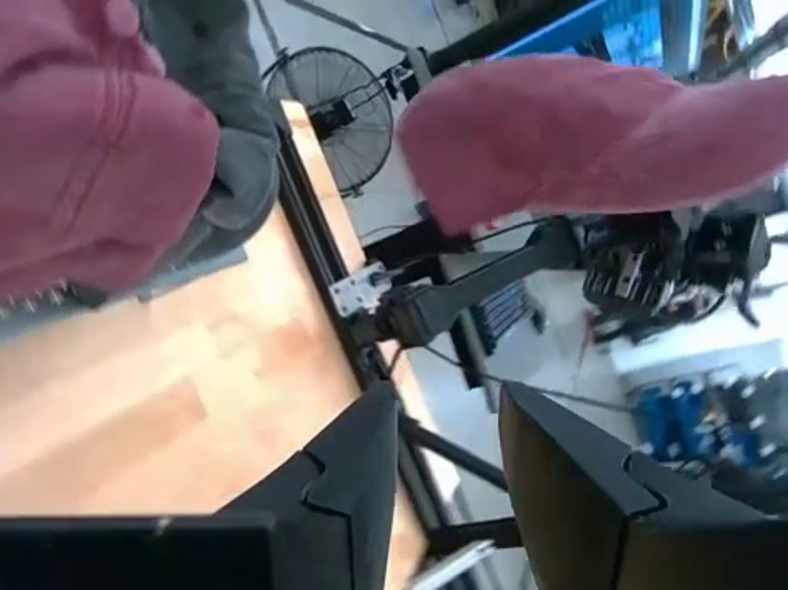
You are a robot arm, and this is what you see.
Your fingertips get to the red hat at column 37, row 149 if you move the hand 0.154 metres to the left, 0.041 metres up and 0.126 metres forward.
